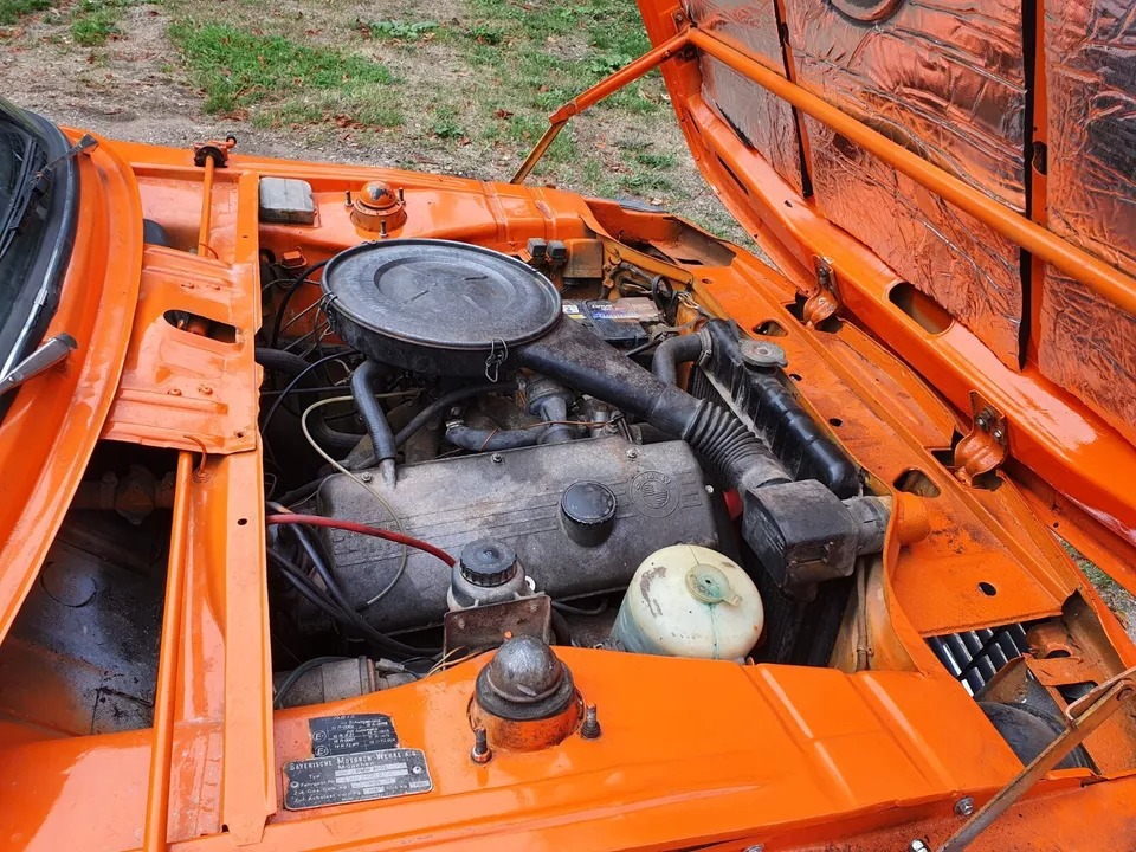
* **camera range to the round air cleaner lid:** 1.33 metres
* **camera range to the vin data plate at pixel (355, 778):** 0.88 metres
* **camera range to the hood prop rod at pixel (598, 96):** 1.77 metres
* **camera range to the black rubber hose at pixel (654, 405):** 1.32 metres
* **camera range to pixel (38, 253):** 1.12 metres
* **camera range to pixel (1107, 492):** 1.13 metres
* **pixel (1050, 414) distance from lens:** 1.21 metres
* **pixel (559, 517) camera depth:** 1.21 metres
